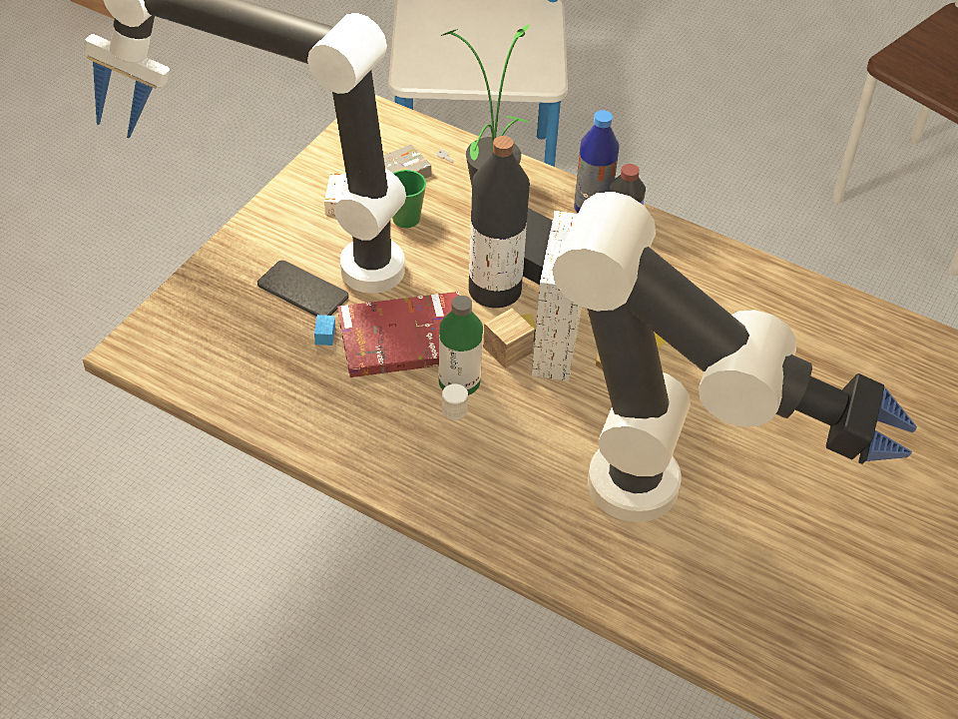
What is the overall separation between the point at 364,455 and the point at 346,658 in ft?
3.17

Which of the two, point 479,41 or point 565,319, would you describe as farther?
point 479,41

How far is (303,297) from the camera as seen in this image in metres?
2.33

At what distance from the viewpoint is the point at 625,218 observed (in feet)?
5.78

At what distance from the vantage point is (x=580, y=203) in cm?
247.1

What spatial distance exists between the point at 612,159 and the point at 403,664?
117.7 cm

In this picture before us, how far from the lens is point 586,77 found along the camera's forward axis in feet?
14.05

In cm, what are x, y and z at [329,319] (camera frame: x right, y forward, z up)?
(-23.7, 227.3, 6.4)

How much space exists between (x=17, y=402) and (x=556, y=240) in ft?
5.75

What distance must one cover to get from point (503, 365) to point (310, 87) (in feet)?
7.17

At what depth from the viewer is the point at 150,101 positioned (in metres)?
4.14

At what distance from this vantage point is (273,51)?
2125 millimetres

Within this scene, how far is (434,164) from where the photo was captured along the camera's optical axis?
8.422 feet

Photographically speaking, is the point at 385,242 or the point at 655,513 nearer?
the point at 655,513

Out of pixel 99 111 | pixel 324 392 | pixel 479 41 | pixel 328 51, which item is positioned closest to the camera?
pixel 328 51

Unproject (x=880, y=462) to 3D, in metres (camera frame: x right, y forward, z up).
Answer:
(0.602, 2.147, -0.155)

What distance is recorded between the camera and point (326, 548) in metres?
3.14

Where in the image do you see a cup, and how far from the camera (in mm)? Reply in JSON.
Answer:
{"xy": [412, 198], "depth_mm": 2394}

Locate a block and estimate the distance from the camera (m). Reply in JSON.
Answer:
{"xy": [324, 330], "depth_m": 2.257}
